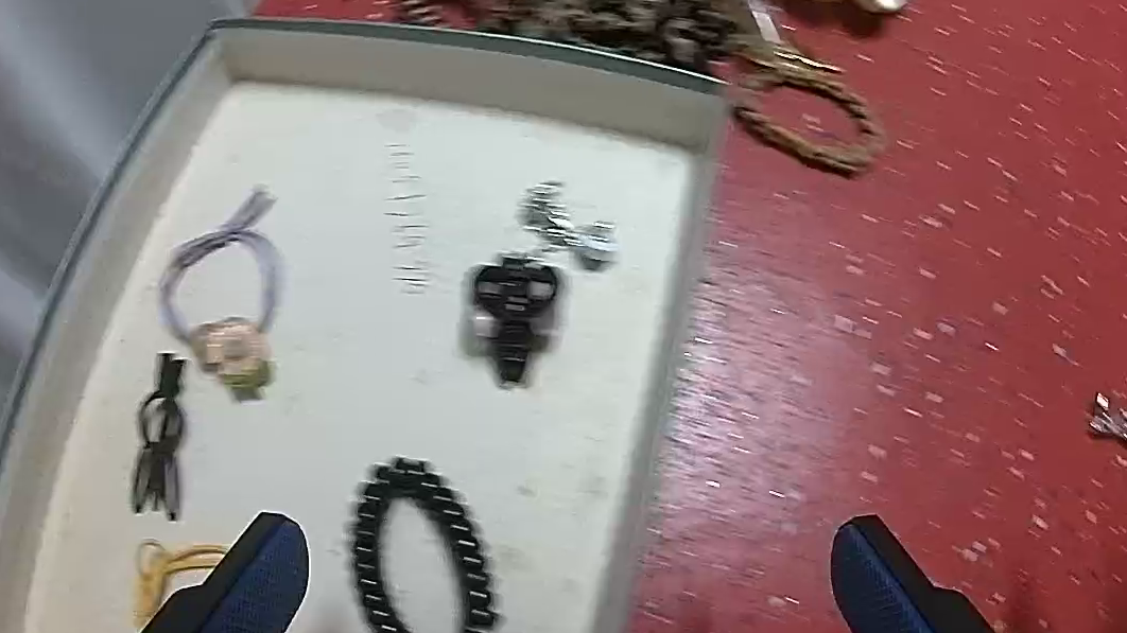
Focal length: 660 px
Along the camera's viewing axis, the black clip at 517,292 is 19 cm out.
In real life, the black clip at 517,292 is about 4 cm long.
